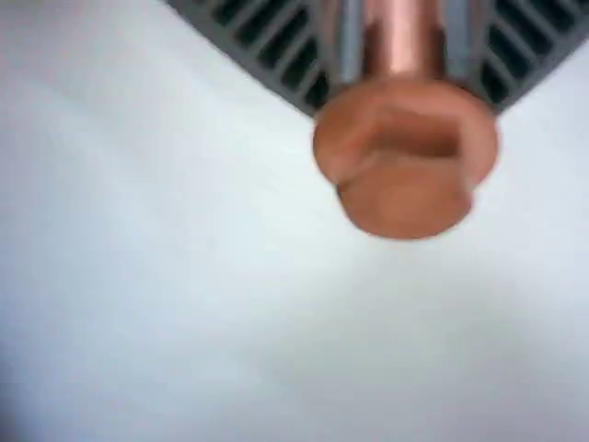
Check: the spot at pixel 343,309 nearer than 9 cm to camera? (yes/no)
no
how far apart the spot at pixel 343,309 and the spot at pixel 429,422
about 8.2 cm
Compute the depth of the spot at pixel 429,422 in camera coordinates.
about 21.0 cm
